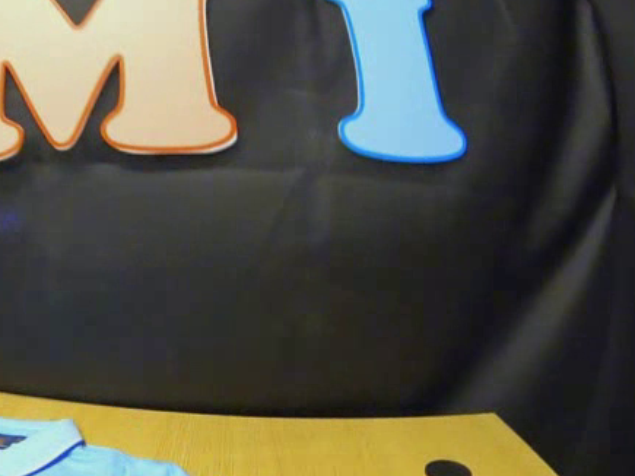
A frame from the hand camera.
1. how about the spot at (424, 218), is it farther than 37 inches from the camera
nope
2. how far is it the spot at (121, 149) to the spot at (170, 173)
60 millimeters
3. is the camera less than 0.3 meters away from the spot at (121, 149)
nope
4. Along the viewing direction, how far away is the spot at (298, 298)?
538 millimeters
